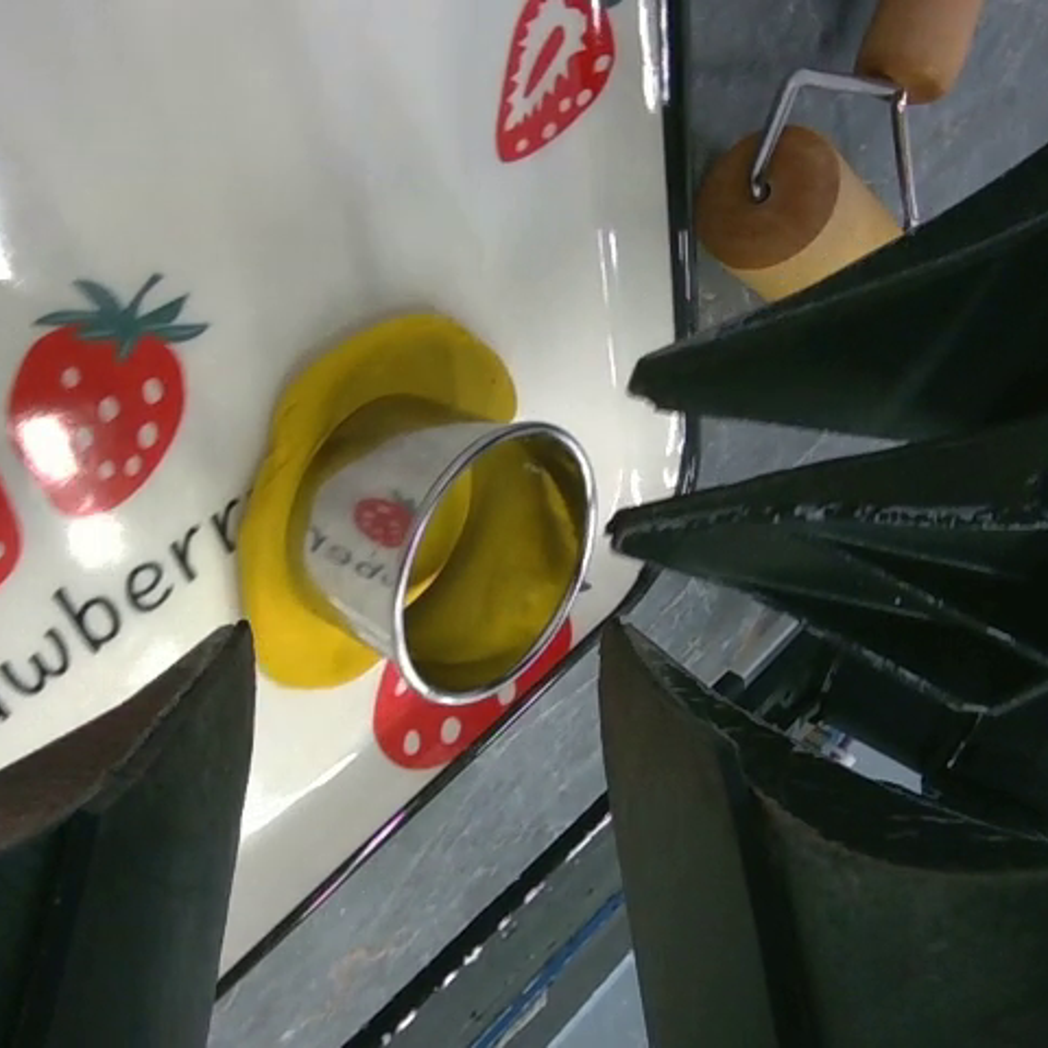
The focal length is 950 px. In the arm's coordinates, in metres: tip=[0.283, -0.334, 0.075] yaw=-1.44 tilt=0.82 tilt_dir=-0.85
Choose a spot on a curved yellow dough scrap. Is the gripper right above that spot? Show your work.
Curved yellow dough scrap: pixel (422, 359)
Spot straight below the gripper: (223, 516)
Gap right in the image ~ 0.048 m
Gap up in the image ~ 0.024 m
Image right, in the arm's axes = (cos(yaw), sin(yaw)) = (cos(-1.44), sin(-1.44)) = (0.130, -0.991)
Image up, in the arm's axes = (-sin(yaw), cos(yaw)) = (0.991, 0.130)
Move = gap right * image right + gap up * image up = 0.048 * (0.130, -0.991) + 0.024 * (0.991, 0.130) = (0.030, -0.044) m
Target = tip + move = (0.283, -0.334) + (0.030, -0.044) = (0.313, -0.378) m
Length of the move = sqrt(0.030**2 + (-0.044)**2) = 0.053 m
Lined up (within 0.02 m)? 0.053 >= 0.02, so no
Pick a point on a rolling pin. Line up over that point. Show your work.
Rolling pin: pixel (789, 228)
Spot straight below the gripper: (223, 516)
Gap right in the image ~ 0.157 m
Gap up in the image ~ 0.043 m
Image right, in the arm's axes = (cos(yaw), sin(yaw)) = (cos(-1.44), sin(-1.44)) = (0.130, -0.991)
Image up, in the arm's axes = (-sin(yaw), cos(yaw)) = (0.991, 0.130)
Move = gap right * image right + gap up * image up = 0.157 * (0.130, -0.991) + 0.043 * (0.991, 0.130) = (0.063, -0.150) m
Target = tip + move = (0.283, -0.334) + (0.063, -0.150) = (0.346, -0.484) m
Length of the move = sqrt(0.063**2 + (-0.150)**2) = 0.163 m
Already lined up (within 0.02 m)? 0.163 >= 0.02, so no
